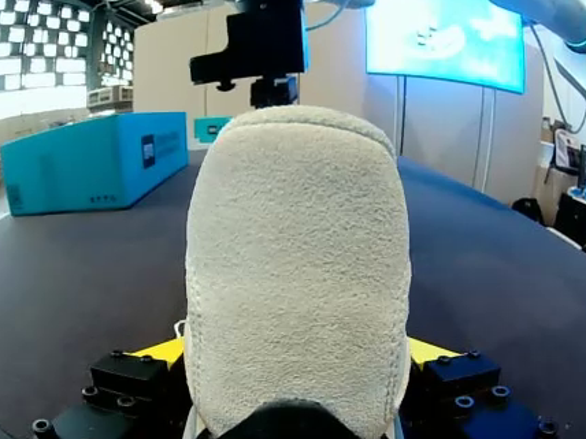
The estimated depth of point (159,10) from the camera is 4.4 m.
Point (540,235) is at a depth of 0.3 m.
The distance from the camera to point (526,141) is 2.0 m.
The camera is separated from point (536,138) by 1.9 m.
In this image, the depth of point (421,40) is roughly 1.4 m.
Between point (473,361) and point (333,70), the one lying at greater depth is point (333,70).
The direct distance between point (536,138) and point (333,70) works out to 2.0 m.
